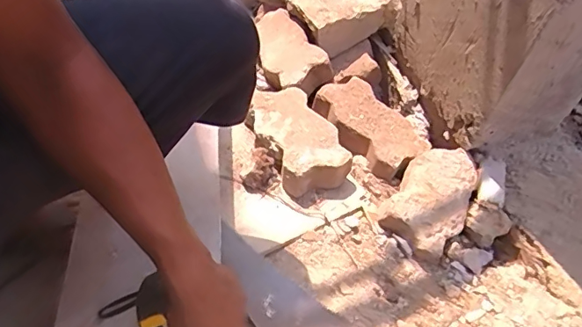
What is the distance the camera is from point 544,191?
772mm

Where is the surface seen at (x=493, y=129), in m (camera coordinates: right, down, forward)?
(0.310, -0.052, 0.746)

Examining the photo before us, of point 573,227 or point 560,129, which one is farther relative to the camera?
point 560,129

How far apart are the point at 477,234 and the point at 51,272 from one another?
603 millimetres

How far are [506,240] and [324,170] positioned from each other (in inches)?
12.02

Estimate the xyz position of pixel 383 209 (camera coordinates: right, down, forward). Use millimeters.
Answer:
(141, 69, 746)

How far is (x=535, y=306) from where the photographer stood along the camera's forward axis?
2.287ft

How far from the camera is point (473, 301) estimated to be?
706 millimetres

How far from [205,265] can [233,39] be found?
0.228 m

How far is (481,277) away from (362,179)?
0.237 m

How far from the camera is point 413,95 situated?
3.007 feet

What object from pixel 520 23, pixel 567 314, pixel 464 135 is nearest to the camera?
pixel 520 23

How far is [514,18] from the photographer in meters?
0.622

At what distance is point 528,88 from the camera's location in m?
0.697

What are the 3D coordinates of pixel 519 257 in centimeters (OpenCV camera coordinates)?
(35.0, 14.4, 75.6)

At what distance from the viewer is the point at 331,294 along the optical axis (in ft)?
2.201

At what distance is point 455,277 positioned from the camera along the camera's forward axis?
738 mm

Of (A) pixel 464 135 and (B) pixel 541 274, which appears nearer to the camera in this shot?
(B) pixel 541 274

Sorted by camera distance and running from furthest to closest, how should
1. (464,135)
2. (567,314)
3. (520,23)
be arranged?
(464,135)
(567,314)
(520,23)

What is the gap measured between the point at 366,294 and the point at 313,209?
0.509 ft

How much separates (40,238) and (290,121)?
39.8 cm

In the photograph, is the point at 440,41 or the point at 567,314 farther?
the point at 440,41

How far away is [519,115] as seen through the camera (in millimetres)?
749
